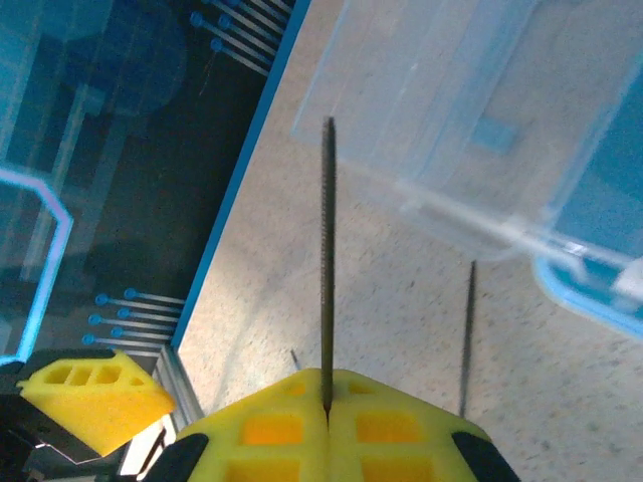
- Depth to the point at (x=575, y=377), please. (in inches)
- 8.3 inches
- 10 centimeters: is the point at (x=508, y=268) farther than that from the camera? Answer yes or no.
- yes
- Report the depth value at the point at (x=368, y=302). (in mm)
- 344 millimeters
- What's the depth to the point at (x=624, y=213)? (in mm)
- 153 millimeters
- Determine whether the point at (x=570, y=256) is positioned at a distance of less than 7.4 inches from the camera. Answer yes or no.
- yes
